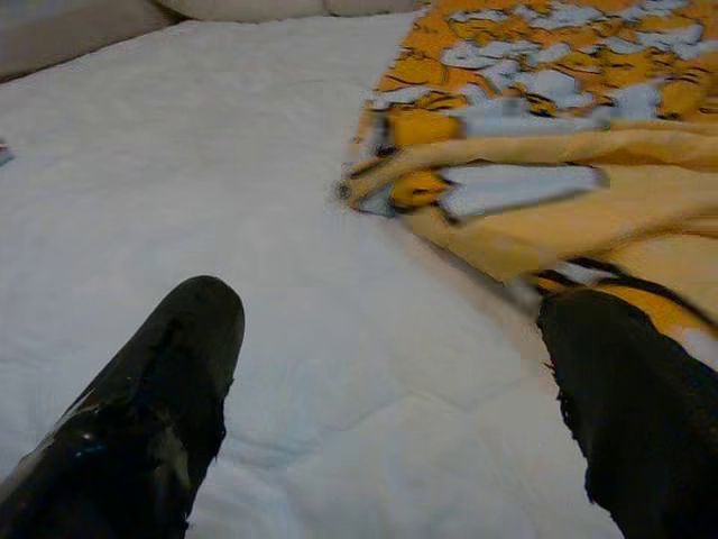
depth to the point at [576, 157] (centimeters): 35.1
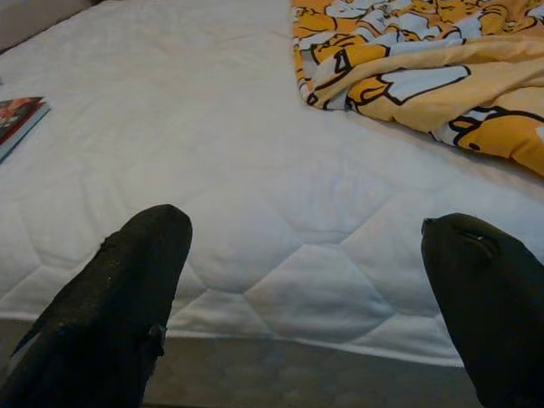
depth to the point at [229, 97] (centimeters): 58.8
